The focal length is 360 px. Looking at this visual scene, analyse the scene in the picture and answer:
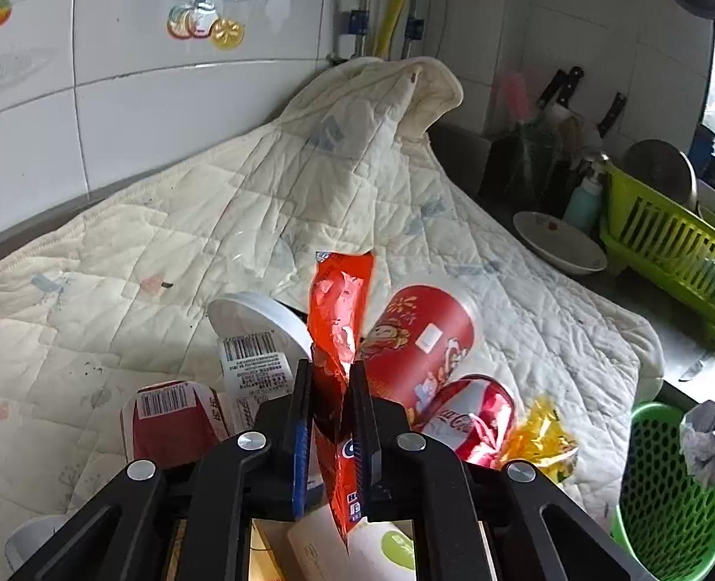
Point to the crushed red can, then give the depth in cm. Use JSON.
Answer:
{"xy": [469, 417], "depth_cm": 20.5}

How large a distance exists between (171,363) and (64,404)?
106 mm

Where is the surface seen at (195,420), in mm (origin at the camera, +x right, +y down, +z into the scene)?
(-87, 71, 172)

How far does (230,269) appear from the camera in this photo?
1.185 feet

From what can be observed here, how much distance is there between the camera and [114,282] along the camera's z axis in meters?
0.293

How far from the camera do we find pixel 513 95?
1.939 ft

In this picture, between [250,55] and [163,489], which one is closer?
[163,489]

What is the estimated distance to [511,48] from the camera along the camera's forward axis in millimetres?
581

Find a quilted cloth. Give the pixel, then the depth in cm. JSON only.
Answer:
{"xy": [154, 266], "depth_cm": 32.0}

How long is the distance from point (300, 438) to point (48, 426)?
0.866 feet

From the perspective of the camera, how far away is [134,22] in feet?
0.696

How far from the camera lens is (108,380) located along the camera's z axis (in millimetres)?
242

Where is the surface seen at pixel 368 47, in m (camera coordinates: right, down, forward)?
(0.024, -0.374, 0.465)

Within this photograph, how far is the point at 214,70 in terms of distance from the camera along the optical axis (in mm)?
314

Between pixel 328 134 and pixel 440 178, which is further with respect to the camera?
pixel 440 178

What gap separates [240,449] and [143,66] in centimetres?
35.0

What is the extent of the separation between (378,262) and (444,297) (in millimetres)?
180

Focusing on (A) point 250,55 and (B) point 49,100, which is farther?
(A) point 250,55

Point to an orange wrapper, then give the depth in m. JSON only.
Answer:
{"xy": [338, 312], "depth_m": 0.112}

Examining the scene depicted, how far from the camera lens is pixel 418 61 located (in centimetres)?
36.8
